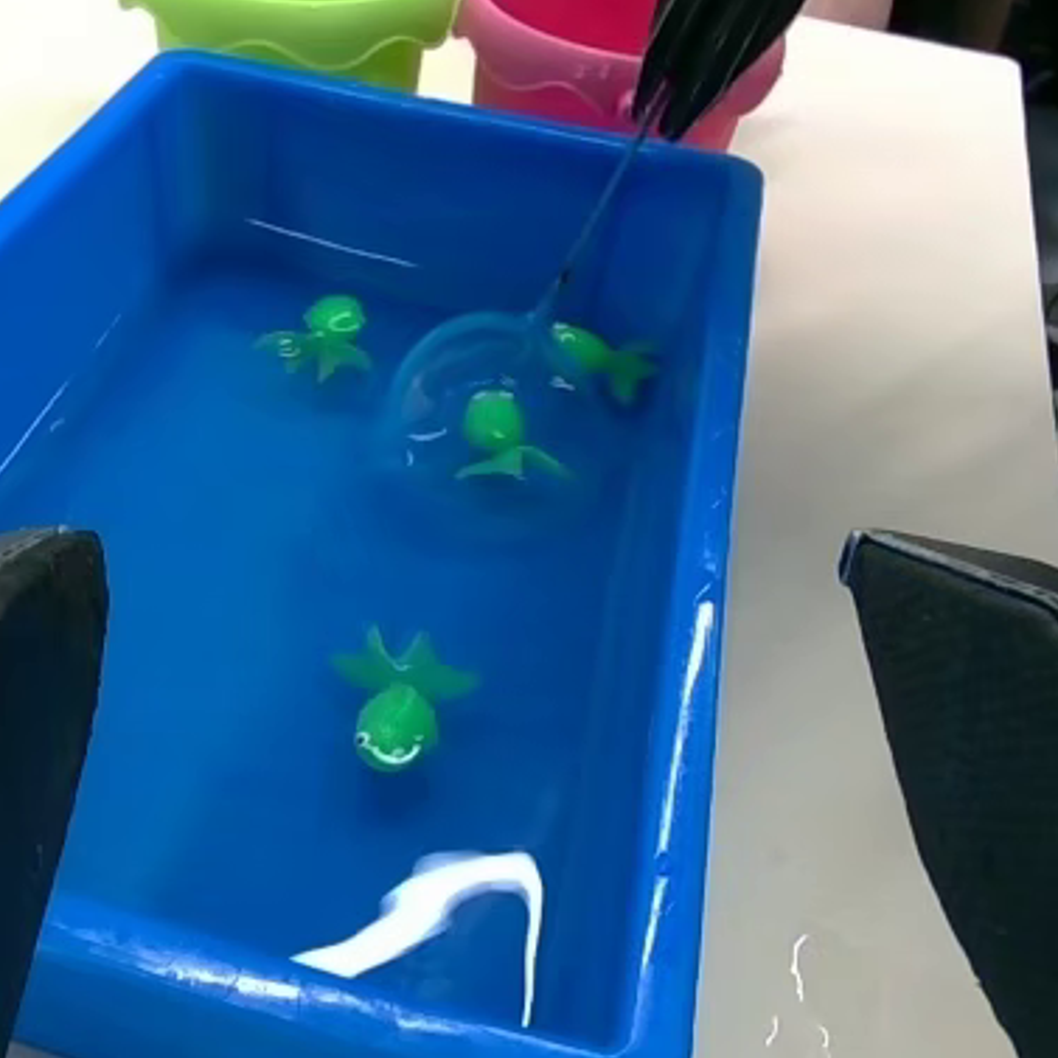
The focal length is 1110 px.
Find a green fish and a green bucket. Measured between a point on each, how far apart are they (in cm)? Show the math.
Green fish: at (397, 725), depth ≈ 24.5 cm
Green bucket: at (329, 9), depth ≈ 35.0 cm
Difference across the image ≈ 21.9 cm
Depth difference = 35.0 - 24.5 = 10.5 cm
Total distance = √(difference across the image² + depth difference²) = √(21.9² + 10.5²) = 24.3 cm
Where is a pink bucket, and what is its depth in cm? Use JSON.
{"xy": [559, 71], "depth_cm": 34.6}
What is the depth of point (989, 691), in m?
0.077
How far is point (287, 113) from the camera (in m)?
0.339
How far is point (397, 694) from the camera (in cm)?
25.1
